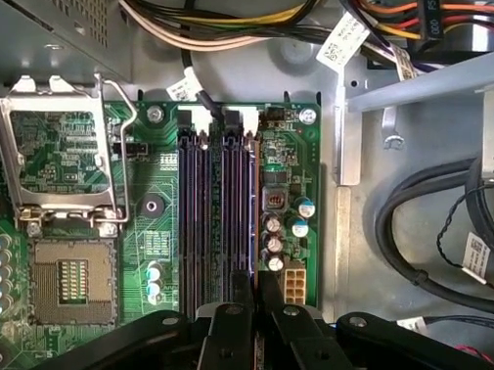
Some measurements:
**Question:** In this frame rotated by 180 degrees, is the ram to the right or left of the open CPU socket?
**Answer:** Left

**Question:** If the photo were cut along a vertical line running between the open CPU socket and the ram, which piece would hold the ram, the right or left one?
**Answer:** Right

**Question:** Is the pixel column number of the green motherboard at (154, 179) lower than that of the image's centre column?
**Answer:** Yes

